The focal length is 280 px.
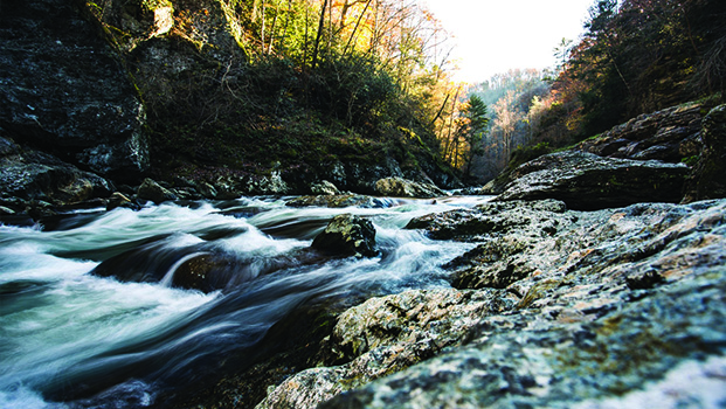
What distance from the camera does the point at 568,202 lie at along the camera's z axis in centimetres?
456

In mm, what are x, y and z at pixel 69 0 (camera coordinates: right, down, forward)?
(-8012, -5570, 7676)

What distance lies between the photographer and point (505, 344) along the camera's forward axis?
0.60 meters

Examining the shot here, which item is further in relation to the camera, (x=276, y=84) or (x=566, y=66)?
(x=566, y=66)

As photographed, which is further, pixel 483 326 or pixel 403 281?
pixel 403 281

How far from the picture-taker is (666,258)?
765mm

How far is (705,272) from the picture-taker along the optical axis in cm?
58

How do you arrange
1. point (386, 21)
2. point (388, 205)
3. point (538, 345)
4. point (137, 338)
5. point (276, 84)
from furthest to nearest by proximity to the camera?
point (386, 21)
point (276, 84)
point (388, 205)
point (137, 338)
point (538, 345)

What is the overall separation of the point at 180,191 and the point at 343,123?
9.49 m

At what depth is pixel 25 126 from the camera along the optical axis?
688cm

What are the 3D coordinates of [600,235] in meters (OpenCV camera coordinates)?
(1.48, 0.19, 1.76)

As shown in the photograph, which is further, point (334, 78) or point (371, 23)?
point (371, 23)

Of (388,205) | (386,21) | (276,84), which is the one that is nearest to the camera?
(388,205)

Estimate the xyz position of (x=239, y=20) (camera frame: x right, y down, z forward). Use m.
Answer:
(-6.21, -9.22, 14.08)

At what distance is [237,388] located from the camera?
170cm

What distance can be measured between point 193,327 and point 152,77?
11.5 m

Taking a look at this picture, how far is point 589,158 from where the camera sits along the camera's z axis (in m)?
5.29

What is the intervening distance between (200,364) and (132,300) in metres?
1.63

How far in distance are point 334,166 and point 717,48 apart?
13078 millimetres

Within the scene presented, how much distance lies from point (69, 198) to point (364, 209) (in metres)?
7.07

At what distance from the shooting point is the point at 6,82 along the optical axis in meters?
6.91

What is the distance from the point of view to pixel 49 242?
15.6 ft

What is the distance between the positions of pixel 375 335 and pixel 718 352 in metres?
1.33
